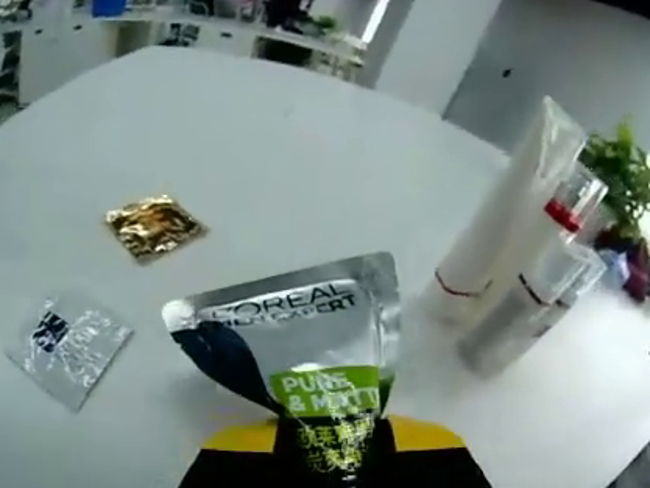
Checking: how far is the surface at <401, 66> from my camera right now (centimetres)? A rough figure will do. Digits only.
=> 240
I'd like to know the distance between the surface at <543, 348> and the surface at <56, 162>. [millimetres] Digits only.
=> 547
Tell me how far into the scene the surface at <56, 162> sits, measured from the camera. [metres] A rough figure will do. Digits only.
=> 0.25
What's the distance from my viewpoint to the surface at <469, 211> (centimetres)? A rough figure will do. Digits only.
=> 48
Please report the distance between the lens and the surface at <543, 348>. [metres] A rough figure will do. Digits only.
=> 0.28
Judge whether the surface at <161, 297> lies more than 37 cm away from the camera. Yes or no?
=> No.
